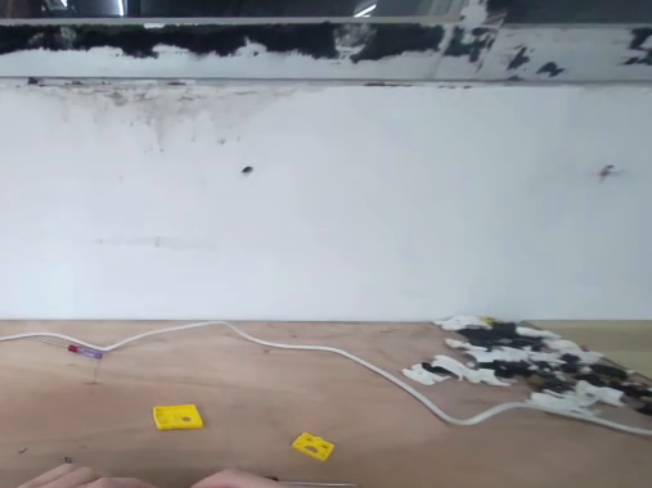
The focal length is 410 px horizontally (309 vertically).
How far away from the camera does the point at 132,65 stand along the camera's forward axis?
0.523 m

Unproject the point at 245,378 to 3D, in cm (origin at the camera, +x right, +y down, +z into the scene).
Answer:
(-7.8, 21.6, 50.3)

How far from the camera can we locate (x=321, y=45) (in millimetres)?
613

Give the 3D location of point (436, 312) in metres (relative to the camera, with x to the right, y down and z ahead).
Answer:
(0.174, 0.158, 0.841)

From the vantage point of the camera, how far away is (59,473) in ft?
0.690

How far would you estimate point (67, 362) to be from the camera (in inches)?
17.05

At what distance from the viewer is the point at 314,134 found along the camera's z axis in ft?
2.021

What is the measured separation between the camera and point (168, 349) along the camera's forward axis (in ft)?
1.736

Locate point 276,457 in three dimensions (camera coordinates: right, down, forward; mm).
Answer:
(-28, 266, 375)

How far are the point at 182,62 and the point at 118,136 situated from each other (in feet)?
0.430

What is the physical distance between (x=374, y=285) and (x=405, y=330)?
0.112 meters

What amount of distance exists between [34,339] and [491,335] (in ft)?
2.308

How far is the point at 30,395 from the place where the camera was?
351 millimetres

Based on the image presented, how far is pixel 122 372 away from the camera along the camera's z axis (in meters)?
0.445

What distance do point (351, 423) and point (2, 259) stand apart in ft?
1.738

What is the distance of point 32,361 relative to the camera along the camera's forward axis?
41.5 cm
